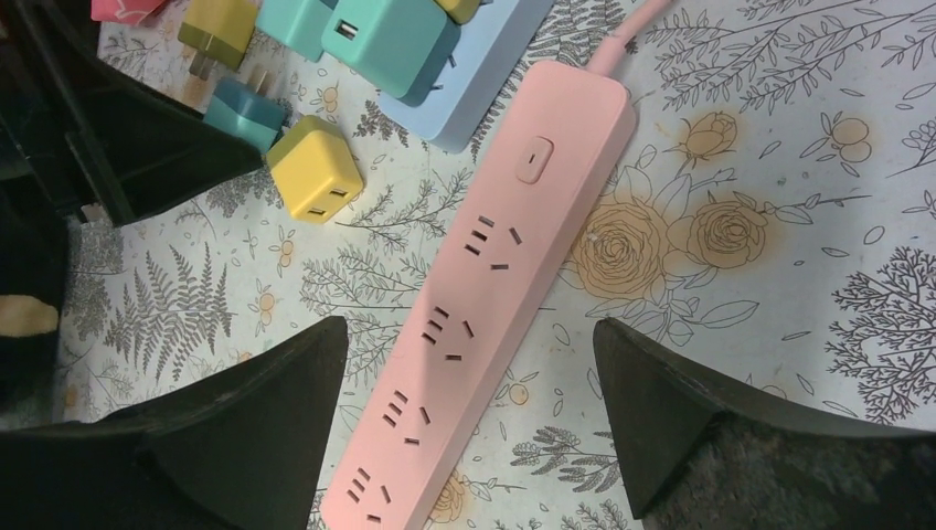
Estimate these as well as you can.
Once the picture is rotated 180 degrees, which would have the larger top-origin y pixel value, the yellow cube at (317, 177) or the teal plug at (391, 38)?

The teal plug

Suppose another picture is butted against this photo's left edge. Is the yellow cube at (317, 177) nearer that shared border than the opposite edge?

Yes

